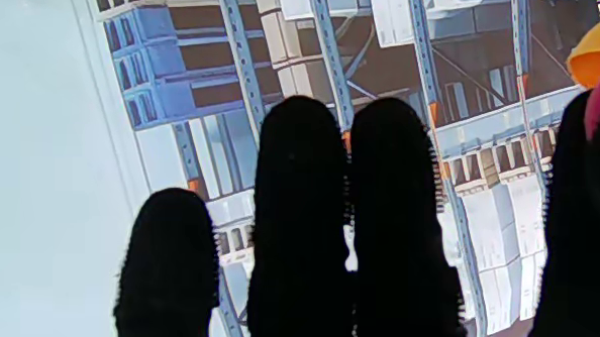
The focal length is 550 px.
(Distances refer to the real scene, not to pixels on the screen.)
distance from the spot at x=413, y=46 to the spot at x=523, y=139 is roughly 267 mm
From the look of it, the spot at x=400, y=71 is 614 mm from the camera.
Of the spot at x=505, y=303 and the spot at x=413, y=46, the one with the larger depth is the spot at x=505, y=303.
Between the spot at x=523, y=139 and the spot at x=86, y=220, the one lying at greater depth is the spot at x=523, y=139.
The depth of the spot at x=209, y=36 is 475 mm.
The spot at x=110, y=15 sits 431 mm from the camera.
